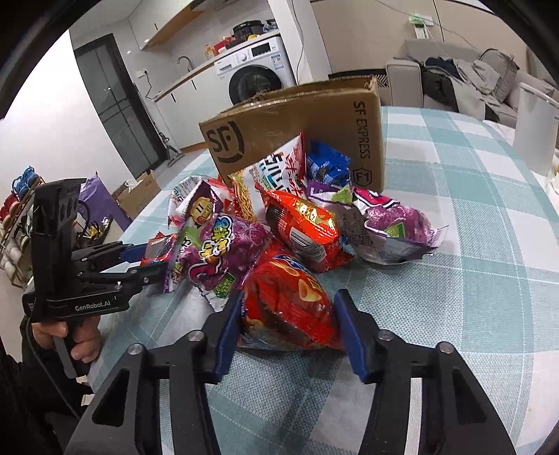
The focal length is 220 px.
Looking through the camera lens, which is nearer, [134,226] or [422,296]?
[422,296]

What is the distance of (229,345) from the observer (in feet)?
0.257

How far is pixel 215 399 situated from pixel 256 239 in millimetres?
136

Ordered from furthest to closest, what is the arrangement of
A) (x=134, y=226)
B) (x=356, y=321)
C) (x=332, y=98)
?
(x=134, y=226) → (x=332, y=98) → (x=356, y=321)

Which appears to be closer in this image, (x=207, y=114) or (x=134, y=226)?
(x=134, y=226)

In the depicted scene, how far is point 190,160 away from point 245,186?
265.9 centimetres

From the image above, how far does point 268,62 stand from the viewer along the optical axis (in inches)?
56.06

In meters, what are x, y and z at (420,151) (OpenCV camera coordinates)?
(0.208, -0.144, 0.272)

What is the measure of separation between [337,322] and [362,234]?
62 mm

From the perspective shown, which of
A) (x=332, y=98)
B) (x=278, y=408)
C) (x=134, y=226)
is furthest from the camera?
(x=134, y=226)

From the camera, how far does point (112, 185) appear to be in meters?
1.447

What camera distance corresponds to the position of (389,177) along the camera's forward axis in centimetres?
24.6

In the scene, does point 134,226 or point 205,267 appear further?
point 134,226

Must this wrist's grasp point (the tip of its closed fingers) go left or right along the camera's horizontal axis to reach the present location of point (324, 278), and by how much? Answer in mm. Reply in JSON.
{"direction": "right", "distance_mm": 29}

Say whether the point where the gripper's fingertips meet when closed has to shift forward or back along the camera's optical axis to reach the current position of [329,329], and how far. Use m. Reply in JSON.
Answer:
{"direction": "back", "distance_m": 0.030}

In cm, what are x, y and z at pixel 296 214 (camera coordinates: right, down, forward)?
(0.5, -1.9, 13.9)

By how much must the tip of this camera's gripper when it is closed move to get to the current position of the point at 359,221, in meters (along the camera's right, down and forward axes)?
(0.045, -0.050, 0.007)

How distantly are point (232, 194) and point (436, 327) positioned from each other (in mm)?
222

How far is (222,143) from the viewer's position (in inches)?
9.61

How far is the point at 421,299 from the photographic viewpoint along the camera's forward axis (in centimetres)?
13.9

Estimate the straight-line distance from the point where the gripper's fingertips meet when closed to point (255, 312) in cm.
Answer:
3.5

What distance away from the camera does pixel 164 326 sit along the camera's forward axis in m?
0.186

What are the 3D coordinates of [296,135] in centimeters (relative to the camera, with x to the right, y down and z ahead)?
(0.8, -11.1, 20.4)

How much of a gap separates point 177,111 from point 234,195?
2.896m

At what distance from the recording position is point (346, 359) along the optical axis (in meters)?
0.128

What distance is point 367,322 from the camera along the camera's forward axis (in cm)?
8.2

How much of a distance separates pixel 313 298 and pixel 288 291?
1.3 cm
